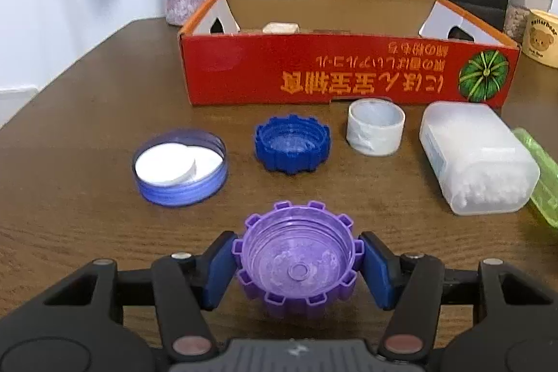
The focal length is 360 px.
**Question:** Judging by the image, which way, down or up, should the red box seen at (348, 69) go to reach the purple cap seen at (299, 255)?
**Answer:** down

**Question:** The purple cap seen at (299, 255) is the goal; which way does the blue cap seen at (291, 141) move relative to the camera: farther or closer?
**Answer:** closer

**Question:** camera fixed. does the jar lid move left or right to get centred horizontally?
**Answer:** right

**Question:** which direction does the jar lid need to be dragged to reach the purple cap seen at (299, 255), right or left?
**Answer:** right

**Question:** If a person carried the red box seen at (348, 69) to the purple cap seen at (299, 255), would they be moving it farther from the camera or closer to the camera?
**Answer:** closer

